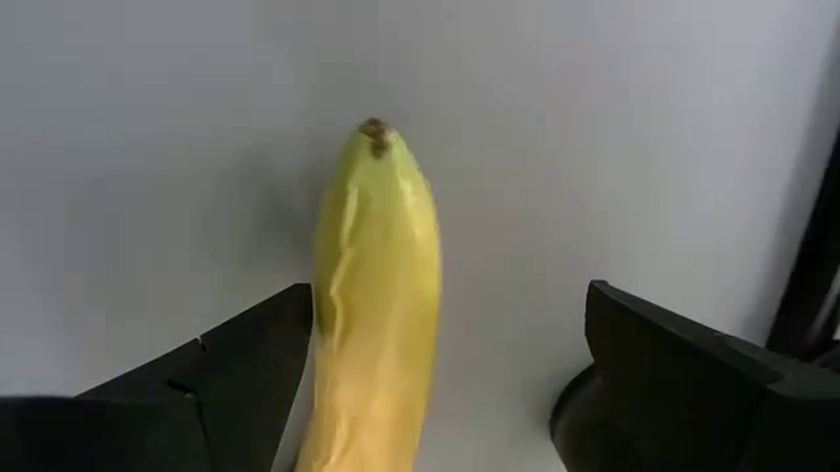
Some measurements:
Measured from the camera, the banana near (x=374, y=302) is 9.6 centimeters away.
In this image, the banana near (x=374, y=302) sits on the gripper's left.
Looking through the wrist camera, the vertical separation between the gripper's forward line and the banana near (x=374, y=302) is 0.7 centimeters up.
